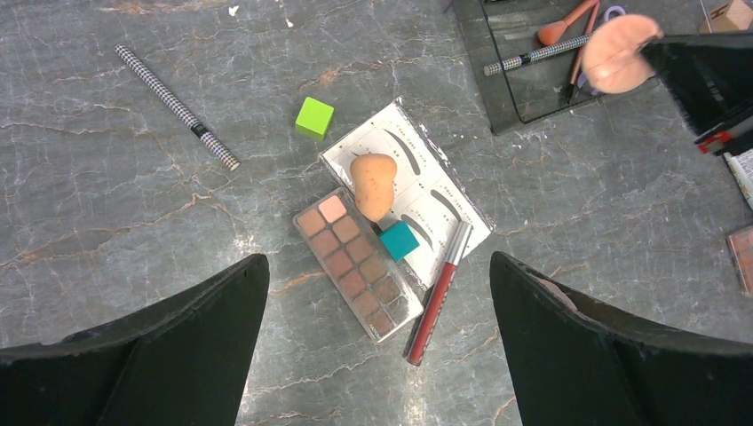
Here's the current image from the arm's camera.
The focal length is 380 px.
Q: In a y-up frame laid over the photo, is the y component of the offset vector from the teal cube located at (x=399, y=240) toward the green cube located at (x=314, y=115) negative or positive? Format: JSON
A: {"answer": "positive"}
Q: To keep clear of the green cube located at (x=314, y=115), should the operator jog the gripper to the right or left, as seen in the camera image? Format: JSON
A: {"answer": "right"}
